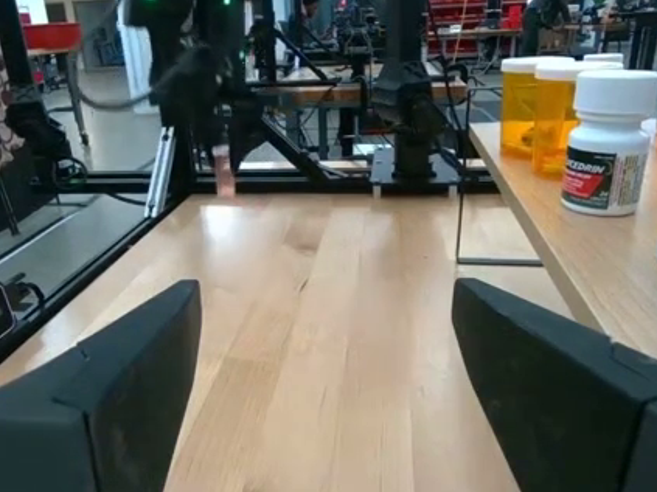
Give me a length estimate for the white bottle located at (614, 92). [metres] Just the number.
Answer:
0.068
